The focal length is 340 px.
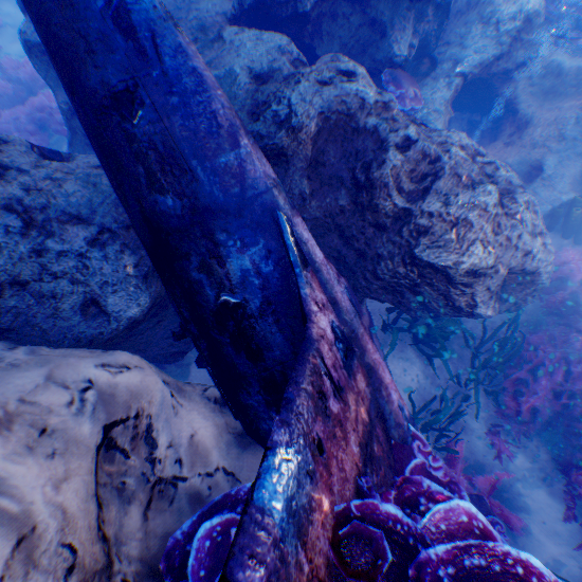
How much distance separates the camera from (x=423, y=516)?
221 cm

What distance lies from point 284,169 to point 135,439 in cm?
293

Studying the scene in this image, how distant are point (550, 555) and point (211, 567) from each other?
472 cm

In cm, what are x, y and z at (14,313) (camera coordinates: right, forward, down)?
(-255, 307, 22)

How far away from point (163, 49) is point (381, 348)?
4.70m

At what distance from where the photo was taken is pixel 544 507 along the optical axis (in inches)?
177

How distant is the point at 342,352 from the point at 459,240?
1.66m

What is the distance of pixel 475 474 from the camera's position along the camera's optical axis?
16.0 feet

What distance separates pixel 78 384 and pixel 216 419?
139 centimetres

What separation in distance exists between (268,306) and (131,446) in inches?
57.5

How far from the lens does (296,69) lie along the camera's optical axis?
4.29 meters

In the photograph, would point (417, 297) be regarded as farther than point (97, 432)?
Yes

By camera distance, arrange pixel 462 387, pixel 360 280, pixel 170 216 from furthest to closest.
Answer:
pixel 462 387
pixel 360 280
pixel 170 216

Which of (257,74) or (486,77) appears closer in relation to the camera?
(257,74)

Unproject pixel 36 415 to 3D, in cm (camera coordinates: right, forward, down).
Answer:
(-151, 195, 74)

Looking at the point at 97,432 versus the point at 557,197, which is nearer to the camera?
the point at 97,432

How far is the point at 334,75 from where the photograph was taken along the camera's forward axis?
368cm

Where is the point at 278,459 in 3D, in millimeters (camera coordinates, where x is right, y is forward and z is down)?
(-58, 1560, 803)

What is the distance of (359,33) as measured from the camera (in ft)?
18.4

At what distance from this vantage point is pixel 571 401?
4.81 meters

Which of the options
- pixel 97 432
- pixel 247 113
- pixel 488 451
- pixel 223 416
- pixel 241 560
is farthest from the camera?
pixel 488 451

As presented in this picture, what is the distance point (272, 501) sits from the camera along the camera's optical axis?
4.60 ft

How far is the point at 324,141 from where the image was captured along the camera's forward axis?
3.76 meters
